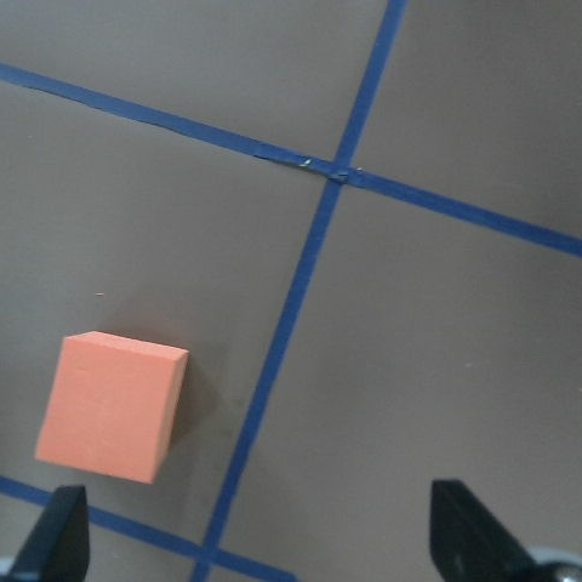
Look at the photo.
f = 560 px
Is the arm lined up on the orange block, give or take 20 millimeters? (yes/no) Answer: No
Tell me whether the jaws would still fall short of the orange block once pushed 300 millimeters along their axis. (yes/no) Answer: No
